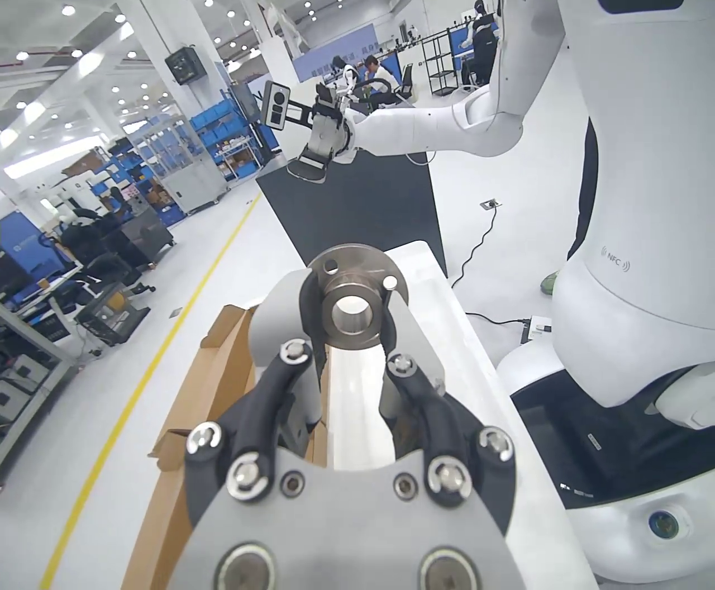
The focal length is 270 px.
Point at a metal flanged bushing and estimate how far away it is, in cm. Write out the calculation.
Pixel: (353, 273)
Opposite edges: (350, 244), (374, 345)
Size in pixels = √((374 − 350)² + (345 − 244)²) = 104 px
Physical size ≈ 5.2 cm
Distance from the camera = focal length × physical size / size in pixels = 270 × 5.2 / 104 = 13.5 cm
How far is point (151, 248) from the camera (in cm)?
373.6
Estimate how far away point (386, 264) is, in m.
0.135
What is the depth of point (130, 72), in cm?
474.9
